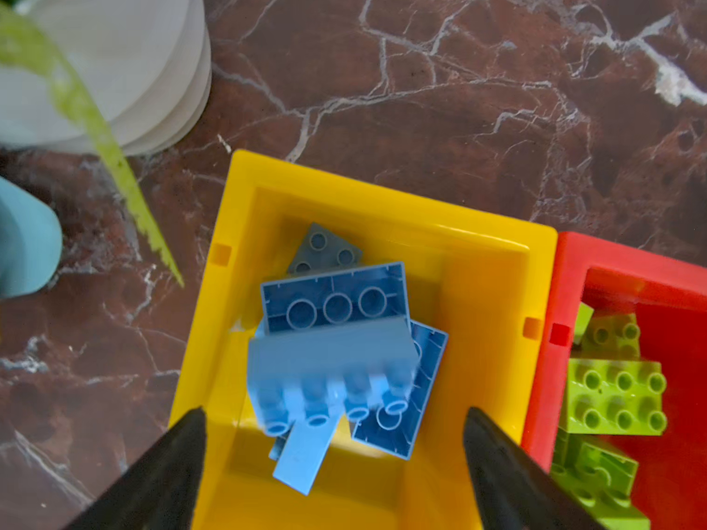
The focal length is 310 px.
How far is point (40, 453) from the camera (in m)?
0.18
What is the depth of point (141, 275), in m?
0.18
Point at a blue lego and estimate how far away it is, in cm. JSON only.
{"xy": [389, 429], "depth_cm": 15.0}
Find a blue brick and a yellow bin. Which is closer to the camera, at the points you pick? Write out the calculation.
Blue brick: at (327, 375), depth ~ 10.6 cm
Yellow bin: at (483, 286), depth ~ 14.4 cm
Depths: 10.6 < 14.4
Closer: blue brick
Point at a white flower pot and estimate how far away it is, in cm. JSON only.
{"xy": [122, 19], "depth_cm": 9.3}
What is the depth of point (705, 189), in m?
0.20
